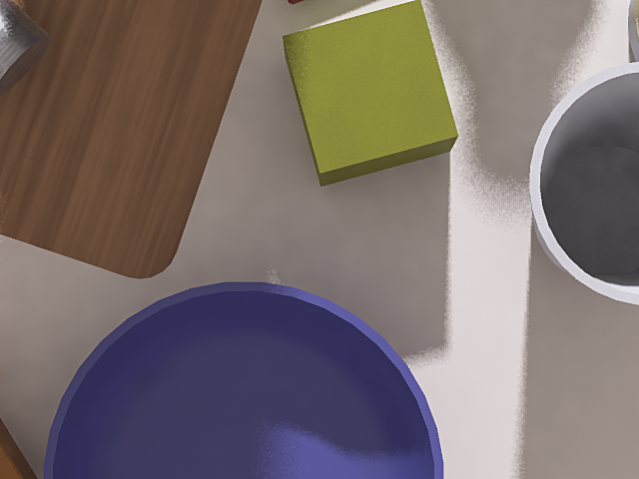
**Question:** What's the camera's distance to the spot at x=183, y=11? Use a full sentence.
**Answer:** The camera's distance to the spot at x=183, y=11 comes out to 70.7cm.

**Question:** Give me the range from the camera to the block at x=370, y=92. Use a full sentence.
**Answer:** The range from the camera to the block at x=370, y=92 is 66.0cm.

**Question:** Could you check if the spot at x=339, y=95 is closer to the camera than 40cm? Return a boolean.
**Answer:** False

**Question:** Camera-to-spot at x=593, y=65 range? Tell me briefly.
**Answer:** The spot at x=593, y=65 appears at a camera distance of 70.6cm.

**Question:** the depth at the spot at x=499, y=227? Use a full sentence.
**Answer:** The distance between the lens and the spot at x=499, y=227 is 70.2cm.

